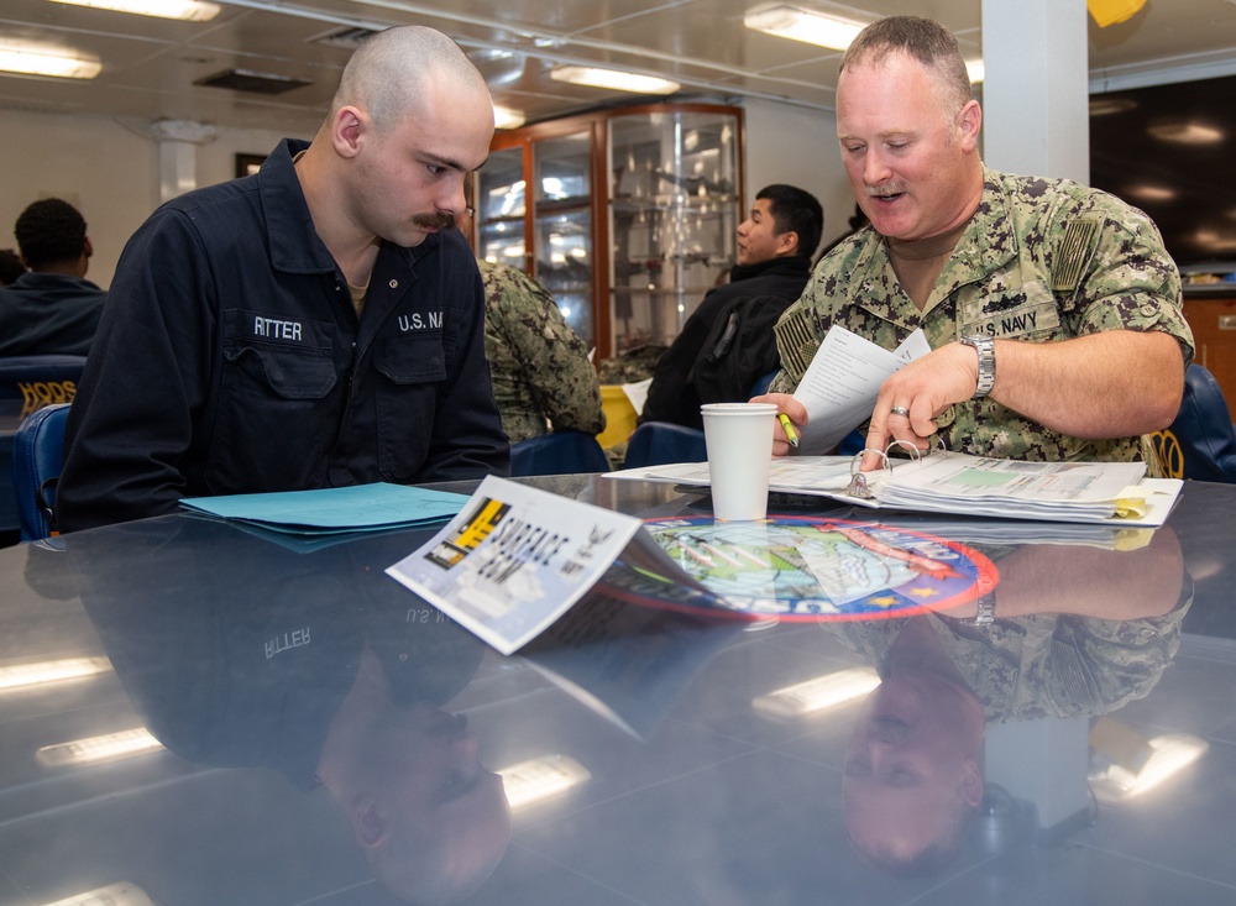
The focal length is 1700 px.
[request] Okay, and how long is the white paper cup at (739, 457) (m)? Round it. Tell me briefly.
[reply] Approximately 0.1 m.
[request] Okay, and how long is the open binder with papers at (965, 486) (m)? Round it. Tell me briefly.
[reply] Approximately 0.5 m.
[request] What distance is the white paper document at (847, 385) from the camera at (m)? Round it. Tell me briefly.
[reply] Estimated at 1.8 m.
